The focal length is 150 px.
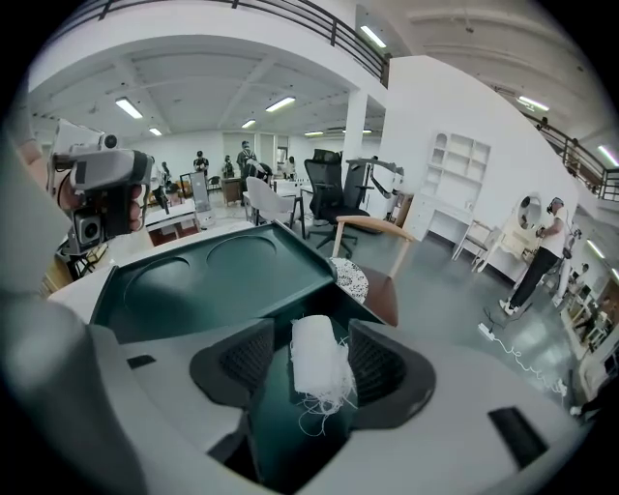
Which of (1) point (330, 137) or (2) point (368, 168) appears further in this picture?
(1) point (330, 137)

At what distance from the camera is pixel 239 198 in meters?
3.784

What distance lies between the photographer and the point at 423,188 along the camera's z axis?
2108 millimetres

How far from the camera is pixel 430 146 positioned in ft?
5.661

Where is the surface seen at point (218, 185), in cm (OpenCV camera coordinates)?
(-379.2, -260.6, 511.3)

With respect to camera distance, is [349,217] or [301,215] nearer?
[349,217]

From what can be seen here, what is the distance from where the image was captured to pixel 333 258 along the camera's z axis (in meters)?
0.796

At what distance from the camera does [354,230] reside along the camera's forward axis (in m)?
2.120

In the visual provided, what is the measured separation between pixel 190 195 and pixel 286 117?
13.427 feet

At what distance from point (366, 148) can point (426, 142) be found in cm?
341.7

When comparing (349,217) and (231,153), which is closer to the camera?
(349,217)

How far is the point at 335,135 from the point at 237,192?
13.604 feet

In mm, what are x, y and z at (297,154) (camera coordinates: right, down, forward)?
(-531, -3742, 5171)

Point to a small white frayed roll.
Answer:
(318, 363)

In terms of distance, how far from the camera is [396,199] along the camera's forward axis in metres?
2.196

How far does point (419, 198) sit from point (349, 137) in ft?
4.994

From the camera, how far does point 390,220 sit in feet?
7.640

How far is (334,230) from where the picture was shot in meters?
1.693
